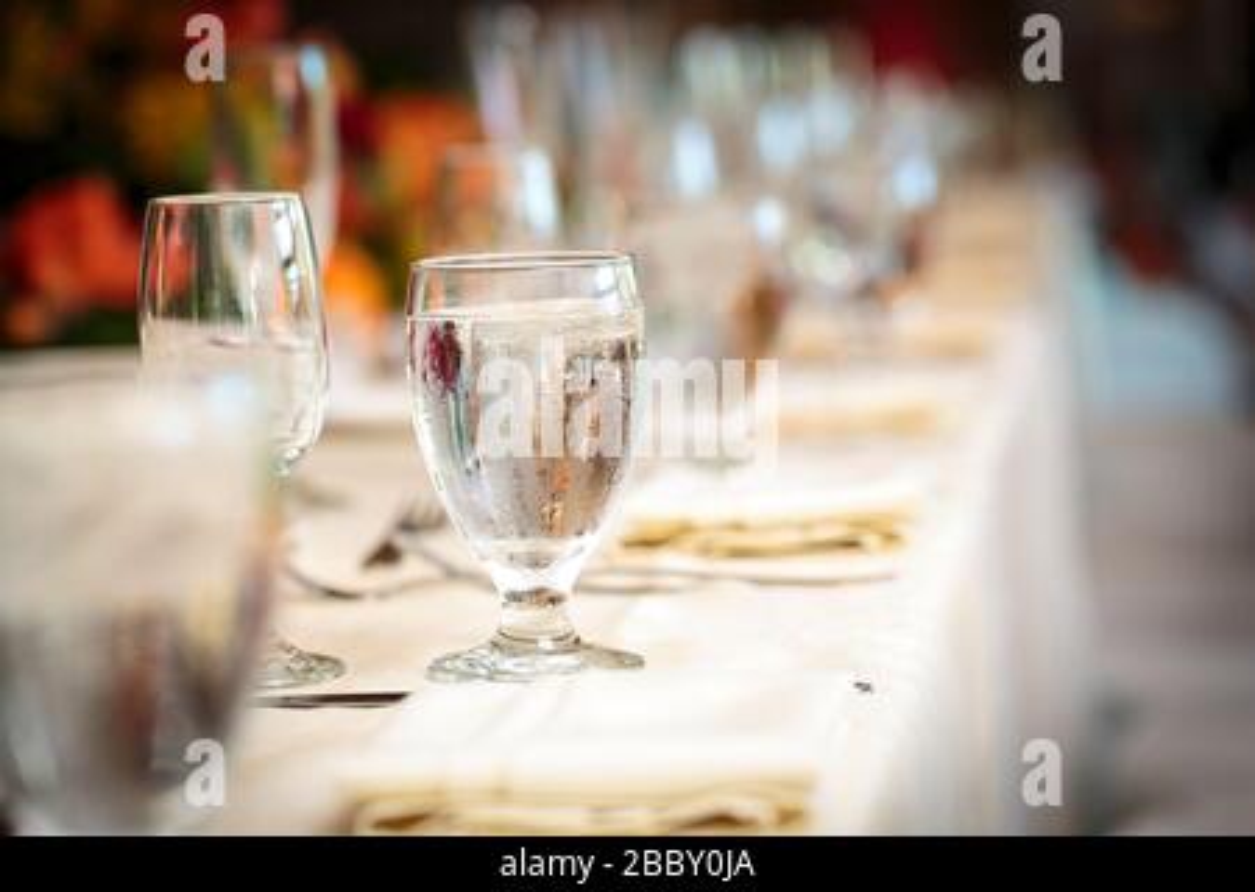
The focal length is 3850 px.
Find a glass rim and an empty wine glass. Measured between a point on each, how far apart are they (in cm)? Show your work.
Glass rim: at (520, 260), depth: about 138.3 cm
Empty wine glass: at (241, 327), depth: about 143.4 cm
Gap across the image: about 10.8 cm
Depth gap = 143.4 - 138.3 = 5.1 cm
Distance = sqrt(gap across the image^2 + depth gap^2) = sqrt(10.8^2 + 5.1^2) = 11.9 cm
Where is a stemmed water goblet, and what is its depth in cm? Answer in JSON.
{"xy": [525, 436], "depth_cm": 132.8}
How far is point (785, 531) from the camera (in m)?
1.612
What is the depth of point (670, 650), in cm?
140.9
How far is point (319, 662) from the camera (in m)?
1.411
